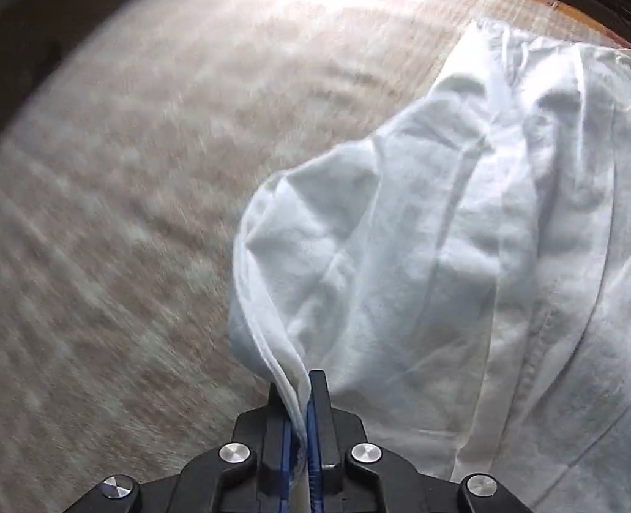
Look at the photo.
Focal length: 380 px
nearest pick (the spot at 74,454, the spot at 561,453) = spot at 561,453
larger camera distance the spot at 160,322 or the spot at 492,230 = spot at 160,322
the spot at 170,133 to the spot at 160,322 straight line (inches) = 4.8
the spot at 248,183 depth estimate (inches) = 7.6
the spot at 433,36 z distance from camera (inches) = 8.7
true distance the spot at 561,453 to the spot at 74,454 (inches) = 9.2
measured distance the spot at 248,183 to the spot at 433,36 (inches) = 6.6
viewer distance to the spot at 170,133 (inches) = 8.6
